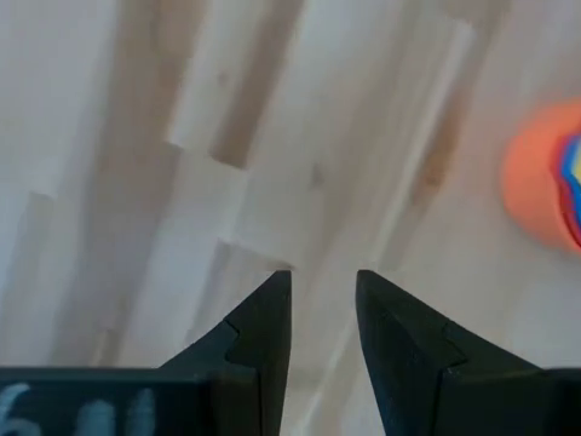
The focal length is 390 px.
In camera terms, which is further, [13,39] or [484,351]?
[13,39]

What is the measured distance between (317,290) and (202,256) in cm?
6.7

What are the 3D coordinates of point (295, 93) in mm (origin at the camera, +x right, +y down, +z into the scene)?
(3, -64, 204)

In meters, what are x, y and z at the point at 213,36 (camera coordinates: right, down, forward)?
(-0.039, -0.091, 0.198)

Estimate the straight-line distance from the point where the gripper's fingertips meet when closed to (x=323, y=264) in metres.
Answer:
0.111

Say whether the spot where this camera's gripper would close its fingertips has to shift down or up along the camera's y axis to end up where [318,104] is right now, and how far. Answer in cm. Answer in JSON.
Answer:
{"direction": "up", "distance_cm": 7.9}

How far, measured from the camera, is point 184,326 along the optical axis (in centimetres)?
22.1

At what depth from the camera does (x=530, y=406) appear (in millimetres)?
40

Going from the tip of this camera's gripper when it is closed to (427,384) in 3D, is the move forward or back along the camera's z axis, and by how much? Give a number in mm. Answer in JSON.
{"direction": "back", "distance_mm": 46}

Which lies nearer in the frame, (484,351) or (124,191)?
(484,351)

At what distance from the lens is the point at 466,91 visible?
20.9cm

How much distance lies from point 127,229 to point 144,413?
0.621ft

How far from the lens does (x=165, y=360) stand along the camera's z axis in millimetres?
223

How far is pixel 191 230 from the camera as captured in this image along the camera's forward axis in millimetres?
212

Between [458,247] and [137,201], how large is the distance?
0.588 feet

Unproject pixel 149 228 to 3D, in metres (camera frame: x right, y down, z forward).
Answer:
(-0.076, 0.006, 0.211)

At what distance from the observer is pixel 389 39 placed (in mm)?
203

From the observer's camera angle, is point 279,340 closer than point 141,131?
Yes

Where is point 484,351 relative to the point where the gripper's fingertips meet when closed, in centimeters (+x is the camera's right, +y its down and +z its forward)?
(2.0, 0.2, -4.7)

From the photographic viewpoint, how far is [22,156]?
0.660 feet

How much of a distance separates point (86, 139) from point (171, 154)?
4.3cm

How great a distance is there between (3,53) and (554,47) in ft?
0.933

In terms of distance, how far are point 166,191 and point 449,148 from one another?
0.155 m

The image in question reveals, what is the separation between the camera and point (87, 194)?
20.6 cm

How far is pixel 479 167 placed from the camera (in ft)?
0.709
